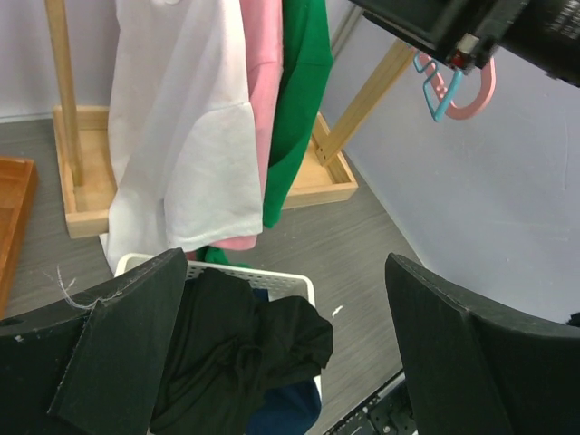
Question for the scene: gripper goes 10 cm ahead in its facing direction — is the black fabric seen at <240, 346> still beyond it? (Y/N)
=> N
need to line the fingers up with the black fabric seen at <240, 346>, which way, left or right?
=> left
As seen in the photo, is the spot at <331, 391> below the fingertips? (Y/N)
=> Y
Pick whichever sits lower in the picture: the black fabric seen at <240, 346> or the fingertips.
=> the black fabric seen at <240, 346>
